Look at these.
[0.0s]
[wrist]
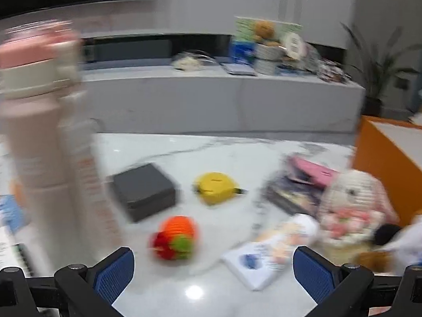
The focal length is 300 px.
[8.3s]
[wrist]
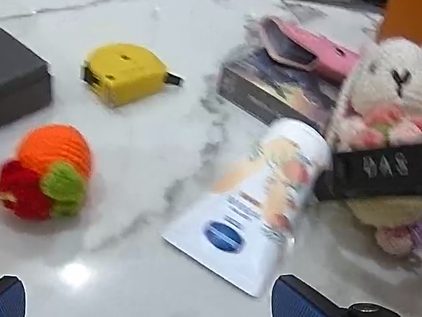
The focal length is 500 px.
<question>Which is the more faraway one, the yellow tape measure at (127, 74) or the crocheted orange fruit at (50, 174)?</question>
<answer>The yellow tape measure, it's more distant.</answer>
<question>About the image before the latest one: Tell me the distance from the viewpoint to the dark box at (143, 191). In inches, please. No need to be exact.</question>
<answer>14 inches or so.</answer>
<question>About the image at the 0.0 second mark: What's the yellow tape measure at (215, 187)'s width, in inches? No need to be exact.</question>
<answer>2 inches, roughly.</answer>
